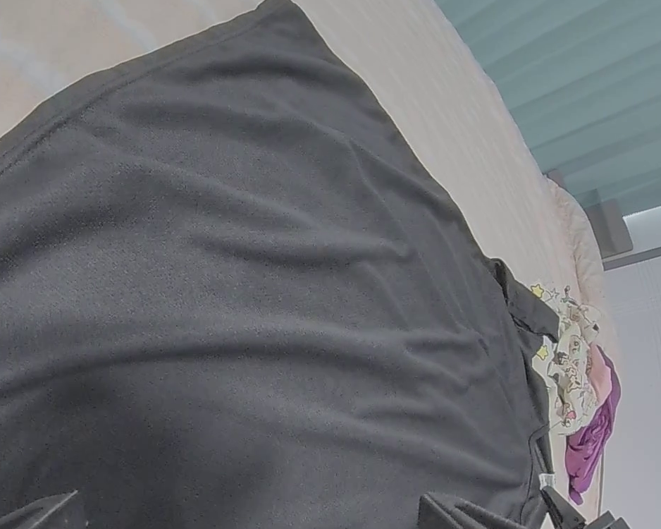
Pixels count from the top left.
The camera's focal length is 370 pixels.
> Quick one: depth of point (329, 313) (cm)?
21.8 cm.
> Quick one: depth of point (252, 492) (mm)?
142 mm.
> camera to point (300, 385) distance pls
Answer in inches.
7.3 in.
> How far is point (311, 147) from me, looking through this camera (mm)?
254 mm.
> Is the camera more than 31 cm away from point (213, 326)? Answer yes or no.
No.
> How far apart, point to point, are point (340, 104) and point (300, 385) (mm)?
237 mm.
